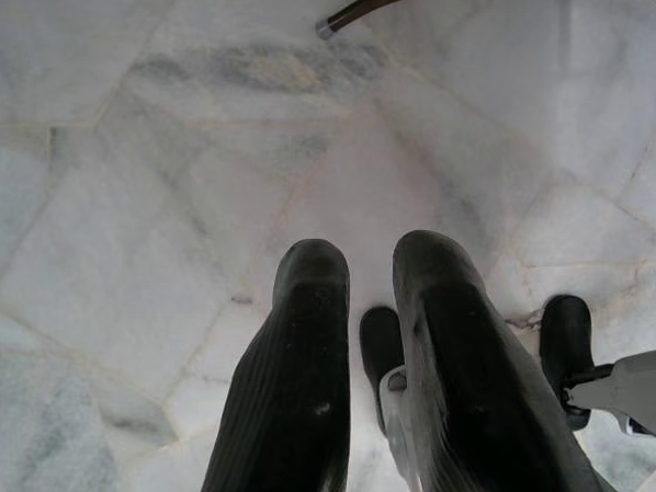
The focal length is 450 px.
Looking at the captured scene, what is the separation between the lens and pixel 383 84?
67.7cm

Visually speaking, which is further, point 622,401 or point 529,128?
point 529,128

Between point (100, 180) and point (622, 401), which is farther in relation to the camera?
point (100, 180)

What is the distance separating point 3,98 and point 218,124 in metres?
0.34

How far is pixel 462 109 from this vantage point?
67.3cm

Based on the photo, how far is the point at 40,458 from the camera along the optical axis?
2.250ft

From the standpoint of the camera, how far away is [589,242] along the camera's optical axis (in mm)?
665

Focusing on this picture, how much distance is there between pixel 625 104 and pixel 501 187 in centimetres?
23.2

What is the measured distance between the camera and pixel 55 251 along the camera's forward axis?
69.3 centimetres

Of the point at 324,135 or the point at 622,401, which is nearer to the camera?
the point at 622,401

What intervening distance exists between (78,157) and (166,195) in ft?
0.49

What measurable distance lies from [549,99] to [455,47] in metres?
0.16

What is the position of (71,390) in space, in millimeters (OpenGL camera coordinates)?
(-383, -216, -685)

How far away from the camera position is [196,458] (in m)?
0.68

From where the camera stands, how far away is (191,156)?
0.69 metres

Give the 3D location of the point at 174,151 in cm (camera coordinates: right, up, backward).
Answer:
(-23.3, 14.4, -68.9)

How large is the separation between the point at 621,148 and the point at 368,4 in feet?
1.43

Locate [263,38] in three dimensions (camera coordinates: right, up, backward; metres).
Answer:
(-0.098, 0.319, -0.686)

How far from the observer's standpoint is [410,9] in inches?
26.66

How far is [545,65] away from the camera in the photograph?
67.2cm

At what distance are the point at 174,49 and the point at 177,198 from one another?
0.23 m
